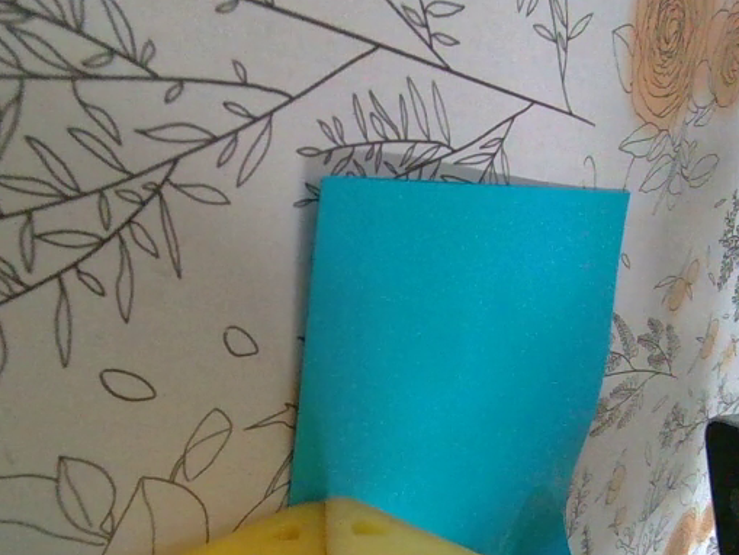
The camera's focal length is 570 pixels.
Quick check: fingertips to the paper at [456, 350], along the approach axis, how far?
2.5 cm
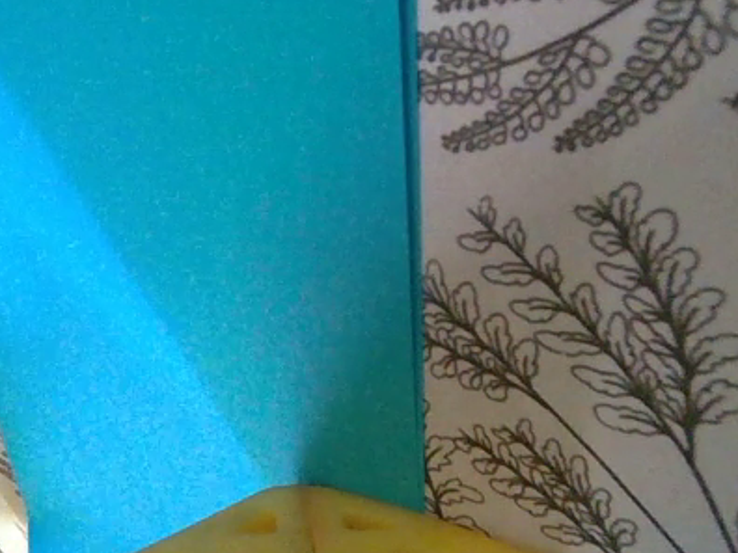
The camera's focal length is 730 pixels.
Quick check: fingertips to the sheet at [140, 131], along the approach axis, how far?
1.0 cm
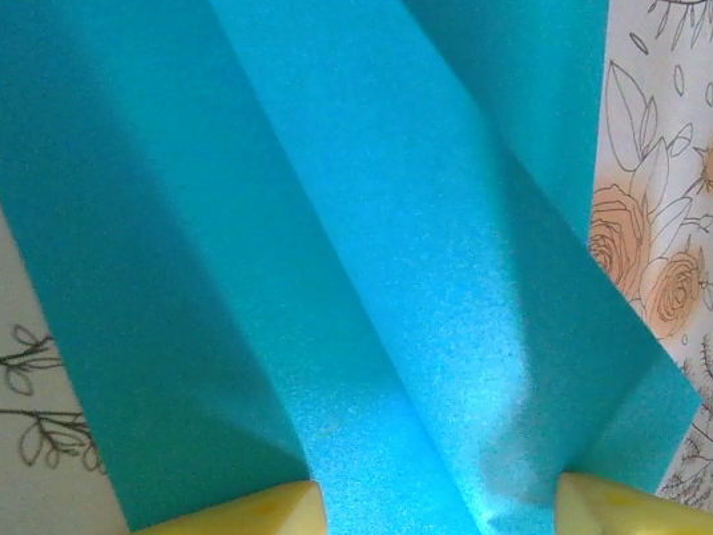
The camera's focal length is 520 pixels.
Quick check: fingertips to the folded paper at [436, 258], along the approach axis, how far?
1.4 cm
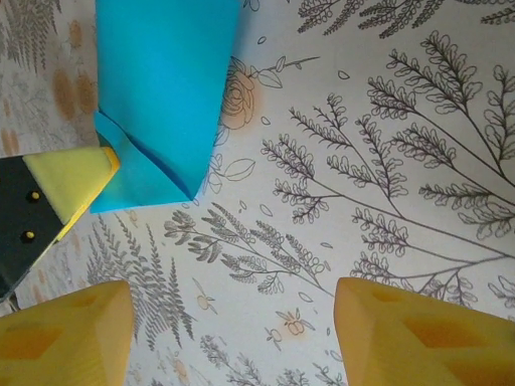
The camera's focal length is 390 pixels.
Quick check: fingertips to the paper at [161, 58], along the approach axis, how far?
10.5 cm
